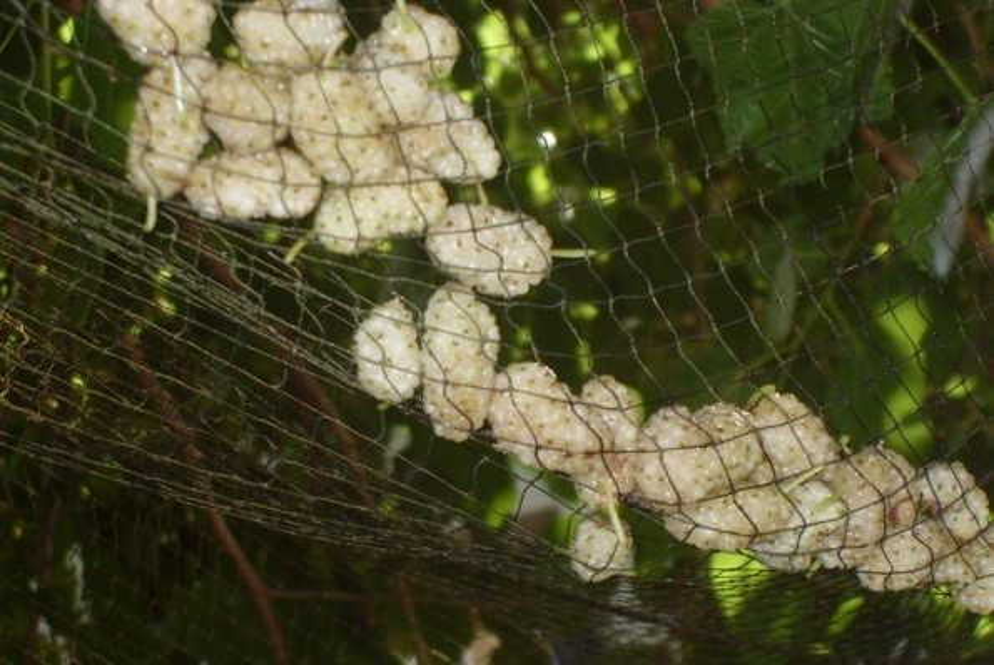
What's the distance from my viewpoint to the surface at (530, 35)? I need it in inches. The depth is 13.8 inches.
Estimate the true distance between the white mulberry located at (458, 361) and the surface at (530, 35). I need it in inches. About 2.2 inches, straight-line.
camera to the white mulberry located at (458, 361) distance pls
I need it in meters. About 0.367 meters from the camera.
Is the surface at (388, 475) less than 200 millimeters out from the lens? no
